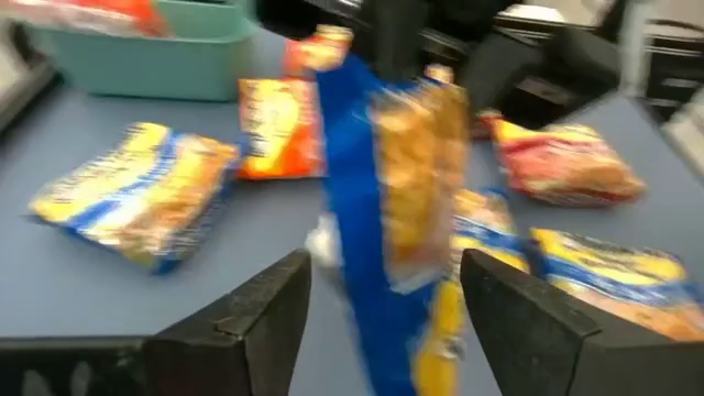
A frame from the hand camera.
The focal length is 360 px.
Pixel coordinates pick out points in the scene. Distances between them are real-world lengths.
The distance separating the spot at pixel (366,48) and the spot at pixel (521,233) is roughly 9 in.
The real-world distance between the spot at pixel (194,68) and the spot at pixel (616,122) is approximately 20 in.
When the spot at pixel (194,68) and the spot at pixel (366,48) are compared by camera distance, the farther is the spot at pixel (194,68).
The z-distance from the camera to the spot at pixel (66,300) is 9 in.
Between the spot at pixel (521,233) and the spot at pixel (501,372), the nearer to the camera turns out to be the spot at pixel (501,372).
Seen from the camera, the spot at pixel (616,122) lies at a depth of 18 in.
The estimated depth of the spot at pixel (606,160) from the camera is 13 in.
